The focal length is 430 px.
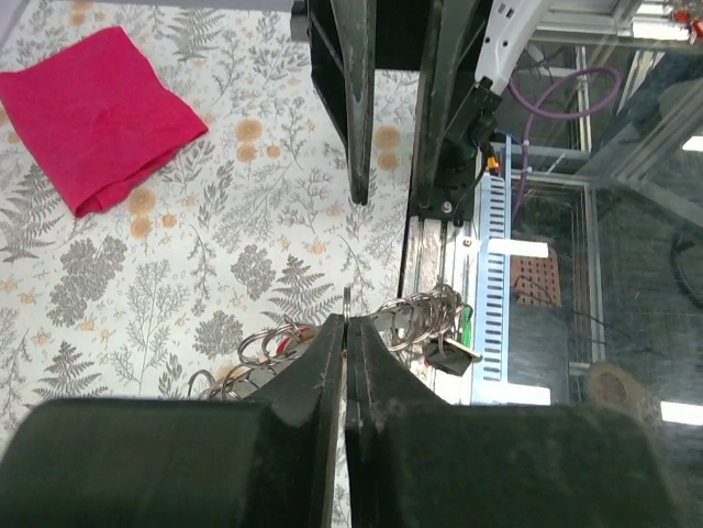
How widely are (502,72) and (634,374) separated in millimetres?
363

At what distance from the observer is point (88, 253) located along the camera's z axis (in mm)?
566

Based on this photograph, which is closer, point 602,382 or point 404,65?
point 404,65

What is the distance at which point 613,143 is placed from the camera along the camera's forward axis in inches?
23.25

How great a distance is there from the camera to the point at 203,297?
0.54 m

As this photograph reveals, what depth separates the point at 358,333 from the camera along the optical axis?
0.12m

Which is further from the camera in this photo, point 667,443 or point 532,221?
point 532,221

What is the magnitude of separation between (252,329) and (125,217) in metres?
0.25

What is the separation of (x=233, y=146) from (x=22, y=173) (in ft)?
1.03

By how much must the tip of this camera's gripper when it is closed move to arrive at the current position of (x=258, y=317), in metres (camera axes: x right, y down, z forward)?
(-0.113, 0.039, 0.375)

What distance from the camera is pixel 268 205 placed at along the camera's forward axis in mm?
579

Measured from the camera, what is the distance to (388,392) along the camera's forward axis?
81mm

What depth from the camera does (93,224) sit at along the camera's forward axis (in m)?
0.58

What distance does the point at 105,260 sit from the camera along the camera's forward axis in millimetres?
561

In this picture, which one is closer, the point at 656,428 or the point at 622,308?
the point at 656,428

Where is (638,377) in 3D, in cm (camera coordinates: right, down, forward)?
(32.1, 12.2, 47.7)

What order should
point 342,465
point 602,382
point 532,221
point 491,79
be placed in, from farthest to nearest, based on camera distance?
point 532,221 > point 602,382 > point 491,79 > point 342,465

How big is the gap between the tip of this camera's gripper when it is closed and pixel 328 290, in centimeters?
38.3

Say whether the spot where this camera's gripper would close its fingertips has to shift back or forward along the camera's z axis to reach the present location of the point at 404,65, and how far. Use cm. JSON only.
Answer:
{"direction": "forward", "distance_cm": 3.2}

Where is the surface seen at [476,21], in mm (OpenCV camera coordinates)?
(44, -90, 153)

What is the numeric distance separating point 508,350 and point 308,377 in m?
0.45

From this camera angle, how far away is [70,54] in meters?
0.68

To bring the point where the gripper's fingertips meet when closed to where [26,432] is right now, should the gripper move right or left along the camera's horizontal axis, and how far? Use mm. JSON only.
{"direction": "left", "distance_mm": 21}

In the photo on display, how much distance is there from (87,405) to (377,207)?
547 mm

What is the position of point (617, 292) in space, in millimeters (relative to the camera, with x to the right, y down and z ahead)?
(319, 27, 513)

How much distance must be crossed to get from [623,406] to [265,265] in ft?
1.47

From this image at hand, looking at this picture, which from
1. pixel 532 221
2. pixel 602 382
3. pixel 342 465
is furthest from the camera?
pixel 532 221
